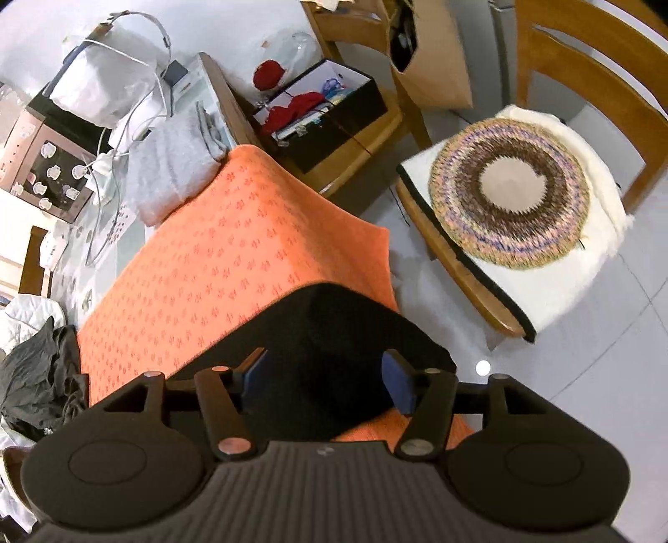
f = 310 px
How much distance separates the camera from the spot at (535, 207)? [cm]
Approximately 48.9cm.

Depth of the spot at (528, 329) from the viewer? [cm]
It's about 45.5cm away.

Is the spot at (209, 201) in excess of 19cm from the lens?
yes

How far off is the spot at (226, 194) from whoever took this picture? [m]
It's about 0.347m away.

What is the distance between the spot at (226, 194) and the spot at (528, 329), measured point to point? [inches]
Just about 20.4in.

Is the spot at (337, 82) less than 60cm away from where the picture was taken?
no

